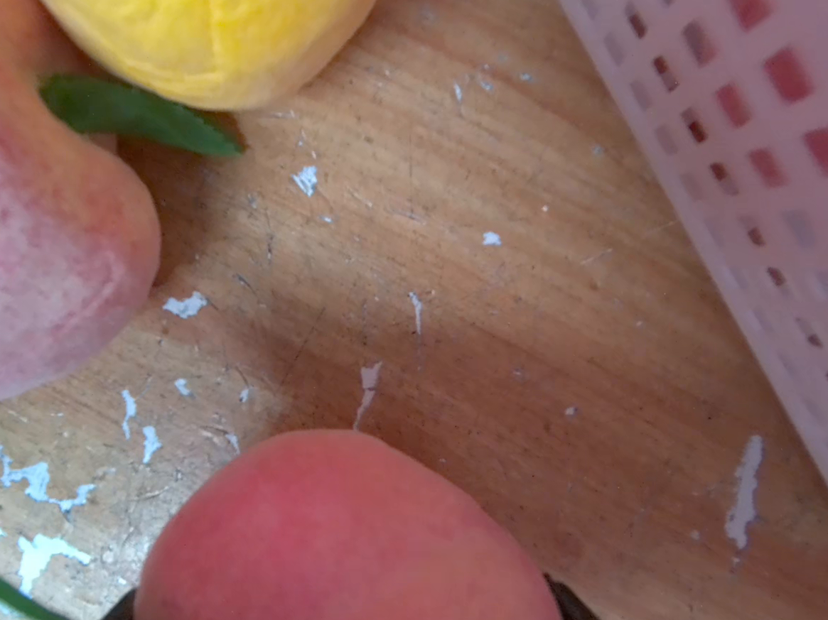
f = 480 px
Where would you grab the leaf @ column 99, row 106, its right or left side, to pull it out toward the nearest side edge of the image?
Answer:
left
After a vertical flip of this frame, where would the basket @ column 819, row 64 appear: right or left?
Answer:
right
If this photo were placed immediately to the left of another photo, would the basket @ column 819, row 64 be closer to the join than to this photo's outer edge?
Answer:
yes
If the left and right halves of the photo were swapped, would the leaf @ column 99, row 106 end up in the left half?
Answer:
no
